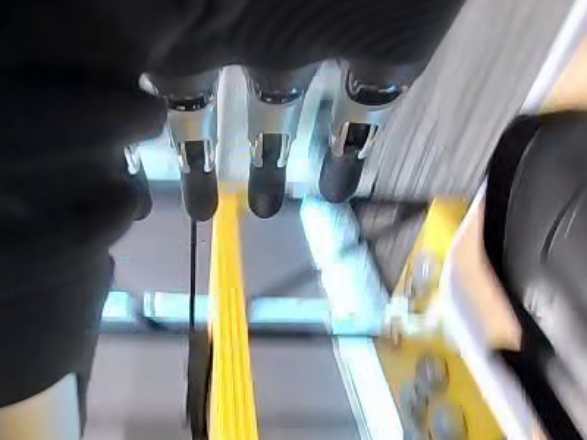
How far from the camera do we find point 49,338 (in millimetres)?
68

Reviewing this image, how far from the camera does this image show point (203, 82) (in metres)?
0.11

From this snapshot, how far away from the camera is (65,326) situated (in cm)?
6.9

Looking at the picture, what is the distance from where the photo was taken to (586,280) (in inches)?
14.66

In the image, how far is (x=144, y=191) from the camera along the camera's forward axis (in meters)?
0.08

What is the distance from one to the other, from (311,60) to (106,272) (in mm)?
48

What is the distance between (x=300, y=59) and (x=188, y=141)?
76 millimetres

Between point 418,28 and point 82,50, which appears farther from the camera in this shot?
point 418,28

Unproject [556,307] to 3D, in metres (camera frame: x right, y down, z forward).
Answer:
(0.213, 0.073, 0.388)

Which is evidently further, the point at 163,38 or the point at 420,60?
the point at 420,60

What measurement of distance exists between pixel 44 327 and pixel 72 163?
2.9 cm

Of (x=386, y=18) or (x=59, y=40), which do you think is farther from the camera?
(x=386, y=18)

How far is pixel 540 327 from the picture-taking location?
1.308 ft

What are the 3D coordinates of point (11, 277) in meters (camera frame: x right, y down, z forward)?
(-0.040, 0.008, 0.059)

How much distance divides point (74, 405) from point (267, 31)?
7.5 centimetres

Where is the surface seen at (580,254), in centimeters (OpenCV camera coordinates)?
(22.3, 3.0, 38.1)

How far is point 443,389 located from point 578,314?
0.55 m

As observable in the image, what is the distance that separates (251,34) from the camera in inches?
2.55

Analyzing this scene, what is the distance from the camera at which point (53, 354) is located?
7.0 centimetres

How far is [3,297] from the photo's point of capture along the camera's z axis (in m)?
0.06

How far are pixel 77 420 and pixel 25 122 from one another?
2.50 inches
